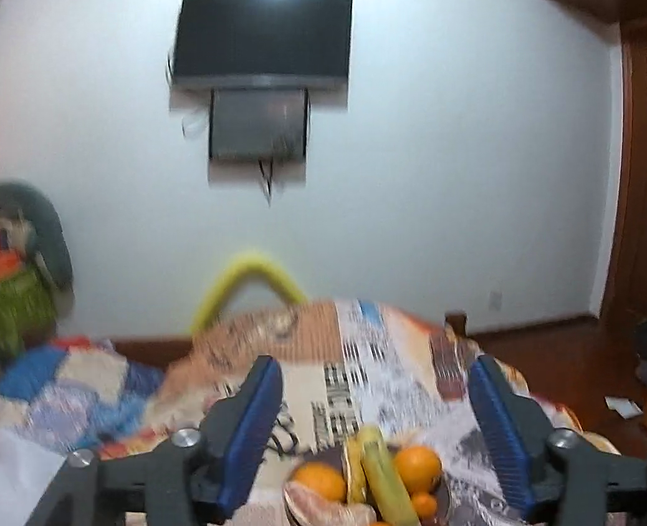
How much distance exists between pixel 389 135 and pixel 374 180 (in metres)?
0.21

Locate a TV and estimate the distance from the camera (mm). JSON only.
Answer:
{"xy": [261, 40], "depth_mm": 1356}

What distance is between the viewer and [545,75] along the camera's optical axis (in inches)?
65.13

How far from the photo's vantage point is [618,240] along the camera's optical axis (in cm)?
183.8

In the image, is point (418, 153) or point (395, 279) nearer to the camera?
point (418, 153)

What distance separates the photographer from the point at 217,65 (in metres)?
1.35

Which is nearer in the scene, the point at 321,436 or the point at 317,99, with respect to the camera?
the point at 321,436

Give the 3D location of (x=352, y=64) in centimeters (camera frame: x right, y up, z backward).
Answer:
(10.3, 86.2, -151.1)

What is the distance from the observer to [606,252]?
1.96m

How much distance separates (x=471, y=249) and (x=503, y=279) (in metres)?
0.30

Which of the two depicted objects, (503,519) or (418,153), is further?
(418,153)

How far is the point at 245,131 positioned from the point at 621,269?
7.311 ft

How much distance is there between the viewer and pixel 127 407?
853 mm

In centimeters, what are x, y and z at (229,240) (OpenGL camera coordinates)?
(-40.6, 9.6, -162.1)

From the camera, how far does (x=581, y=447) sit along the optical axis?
0.07 m

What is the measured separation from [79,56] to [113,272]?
1.00m

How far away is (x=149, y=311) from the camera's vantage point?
162.6 centimetres

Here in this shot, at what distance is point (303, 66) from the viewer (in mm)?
1414

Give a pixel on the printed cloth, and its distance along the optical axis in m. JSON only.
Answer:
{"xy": [376, 355], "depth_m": 0.768}
